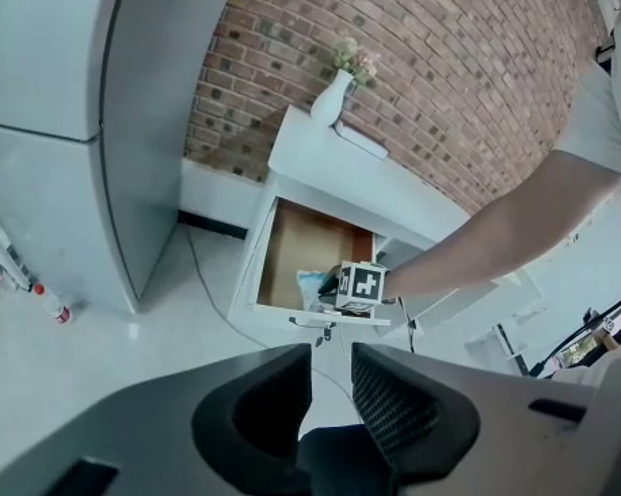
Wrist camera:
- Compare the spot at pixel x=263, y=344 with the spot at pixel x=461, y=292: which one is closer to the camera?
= spot at pixel x=263, y=344
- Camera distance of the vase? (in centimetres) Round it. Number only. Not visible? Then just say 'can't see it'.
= 67
